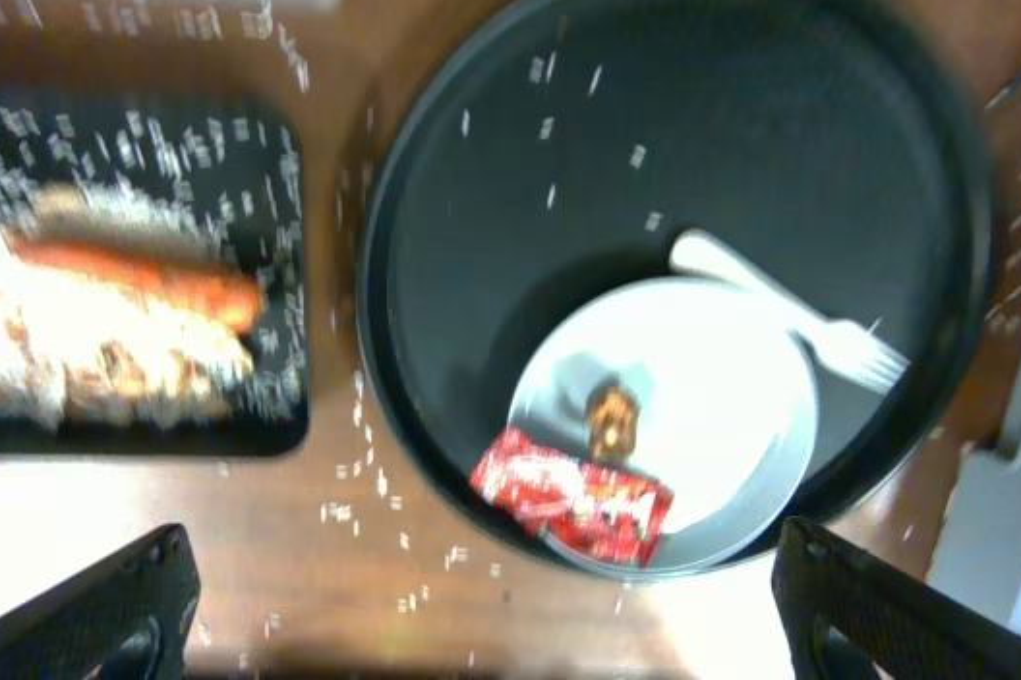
The distance from the camera to the shiny red snack wrapper at <586, 503> is 0.379 m.
The width of the shiny red snack wrapper at <586, 503> is 0.049 m.
